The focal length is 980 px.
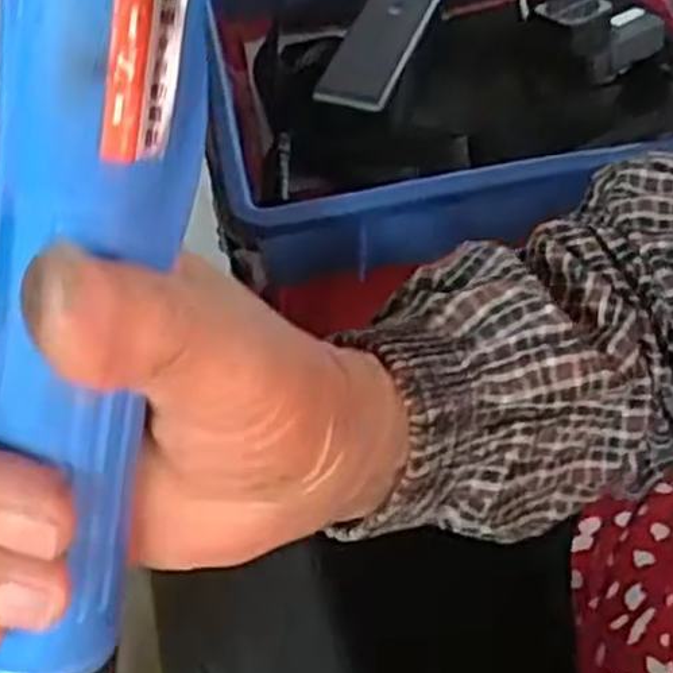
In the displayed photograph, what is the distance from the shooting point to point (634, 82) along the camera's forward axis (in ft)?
2.123

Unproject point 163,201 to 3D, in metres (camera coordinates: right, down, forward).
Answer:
(-0.029, -0.023, 0.168)

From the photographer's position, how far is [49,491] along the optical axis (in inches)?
6.90

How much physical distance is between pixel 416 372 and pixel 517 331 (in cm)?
3.8

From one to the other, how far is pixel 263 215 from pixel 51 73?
38.1cm

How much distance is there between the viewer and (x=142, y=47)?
0.152 meters

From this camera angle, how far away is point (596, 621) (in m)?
0.408

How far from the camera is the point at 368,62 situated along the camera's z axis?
62.6cm

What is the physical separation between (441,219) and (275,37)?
0.245 metres

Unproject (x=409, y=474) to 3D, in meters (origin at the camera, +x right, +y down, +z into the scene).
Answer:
(0.019, 0.036, 0.255)

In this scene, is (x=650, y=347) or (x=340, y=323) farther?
(x=340, y=323)

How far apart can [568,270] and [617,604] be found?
0.158 meters

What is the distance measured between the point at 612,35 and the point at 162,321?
0.575 meters

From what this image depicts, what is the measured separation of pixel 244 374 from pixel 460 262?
13.6cm

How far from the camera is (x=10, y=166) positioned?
0.516 ft

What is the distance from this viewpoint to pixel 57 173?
15.8cm

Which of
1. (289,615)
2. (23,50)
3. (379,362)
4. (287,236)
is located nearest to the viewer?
(23,50)

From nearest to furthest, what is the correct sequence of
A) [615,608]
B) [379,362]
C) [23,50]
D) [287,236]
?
[23,50]
[379,362]
[615,608]
[287,236]

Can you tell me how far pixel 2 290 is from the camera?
6.51 inches

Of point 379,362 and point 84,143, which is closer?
point 84,143

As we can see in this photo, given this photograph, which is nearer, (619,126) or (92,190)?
(92,190)

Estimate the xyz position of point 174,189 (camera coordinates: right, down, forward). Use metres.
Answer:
(-0.028, -0.025, 0.169)

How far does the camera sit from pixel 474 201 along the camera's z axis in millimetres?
552
